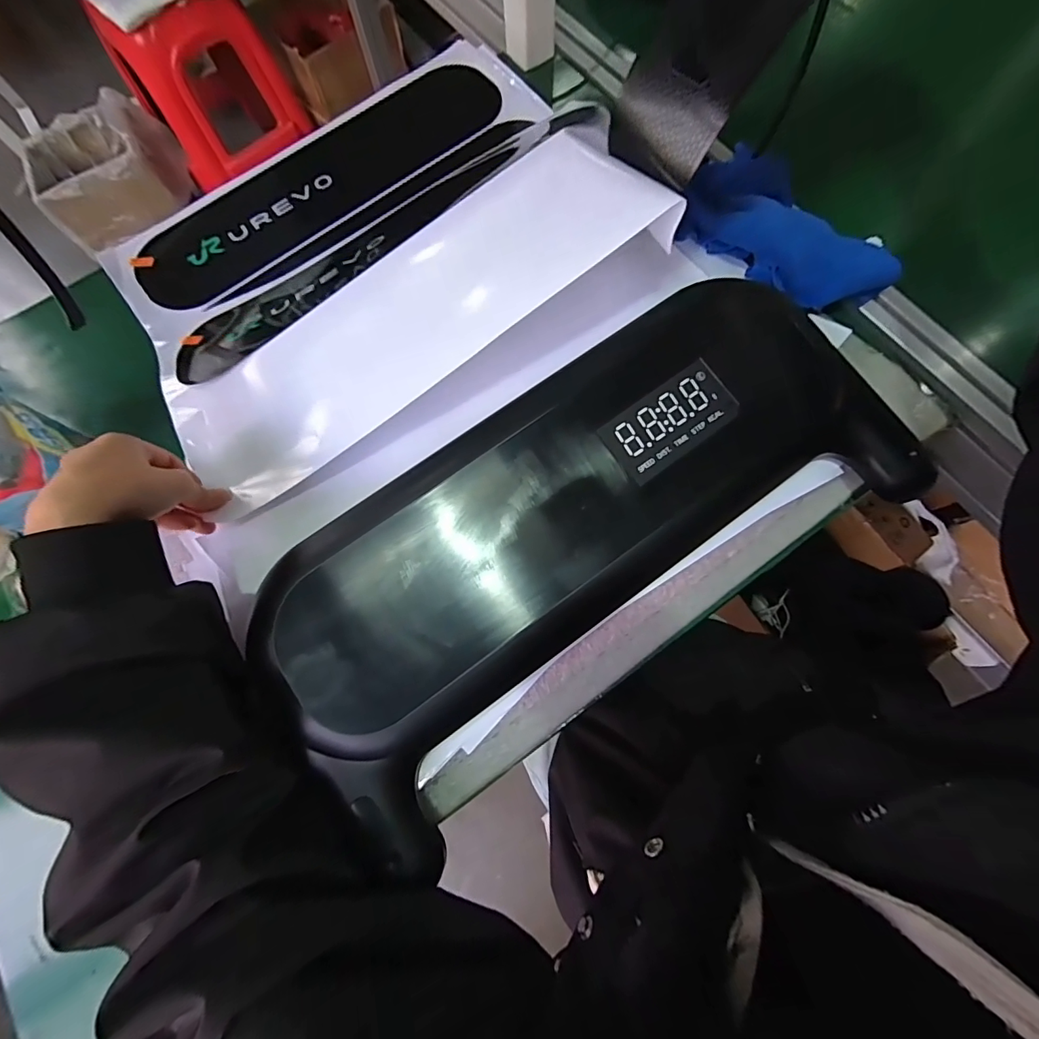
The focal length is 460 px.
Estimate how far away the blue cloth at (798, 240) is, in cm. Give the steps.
Edges: (695, 172), (896, 283)
True size ≈ 19.4 cm
Size in the image = sqrt((896 - 695)^2 + (283 - 172)^2) = 230 px
Depth = focal length * true size / size in the image = 460 * 19.4 / 230 = 38.8 cm
